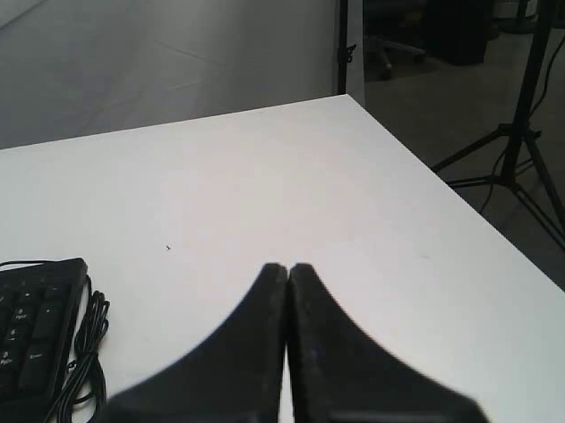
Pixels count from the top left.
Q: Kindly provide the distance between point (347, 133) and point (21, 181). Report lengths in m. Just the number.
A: 0.392
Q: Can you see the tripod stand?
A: yes
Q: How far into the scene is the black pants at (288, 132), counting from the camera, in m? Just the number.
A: black pants not found
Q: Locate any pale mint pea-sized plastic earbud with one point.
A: not found
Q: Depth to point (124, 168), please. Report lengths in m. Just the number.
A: 0.520
